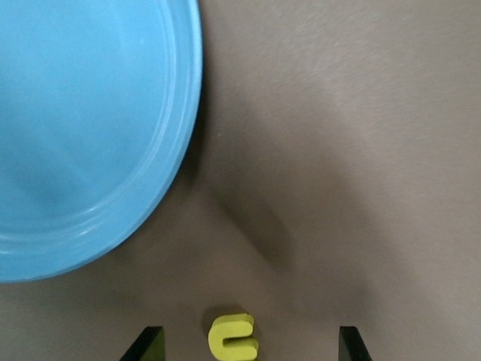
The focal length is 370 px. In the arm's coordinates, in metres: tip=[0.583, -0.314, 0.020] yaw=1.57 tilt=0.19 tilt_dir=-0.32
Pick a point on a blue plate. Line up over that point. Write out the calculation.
Blue plate: at (72, 120)
Going straight down, the gripper lands at: (257, 308)
Error right in the picture ≈ -0.080 m
Error up in the picture ≈ 0.096 m
Picture right, in the arm's axes = (cos(yaw), sin(yaw)) = (cos(1.57), sin(1.57)) = (0.001, 1.000)
Picture up, in the arm's axes = (-sin(yaw), cos(yaw)) = (-1.000, 0.001)
Move = error right × picture right + error up × picture up = -0.080 × (0.001, 1.000) + 0.096 × (-1.000, 0.001) = (-0.096, -0.080) m
Goal = tip + move = (0.583, -0.314) + (-0.096, -0.080) = (0.487, -0.394) m
Distance to move = √((-0.096)² + (-0.080)²) = 0.125 m
Lined up to begin with (within 0.02 m)? 0.125 ≥ 0.02, so no
